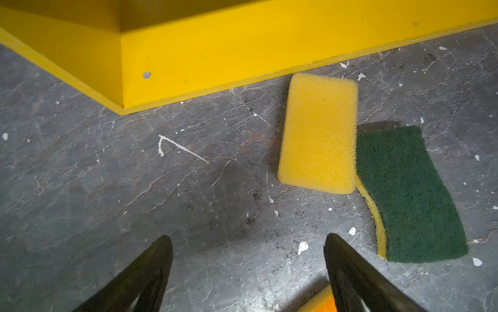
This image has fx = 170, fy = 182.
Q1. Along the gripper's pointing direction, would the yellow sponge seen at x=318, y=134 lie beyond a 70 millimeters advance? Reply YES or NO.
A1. YES.

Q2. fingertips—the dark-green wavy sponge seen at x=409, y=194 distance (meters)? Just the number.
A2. 0.157

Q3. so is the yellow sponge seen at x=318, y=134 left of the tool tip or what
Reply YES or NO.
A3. NO.

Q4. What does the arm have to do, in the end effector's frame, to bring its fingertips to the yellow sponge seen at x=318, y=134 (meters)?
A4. 0.071 right / 0.021 up / 0.098 forward

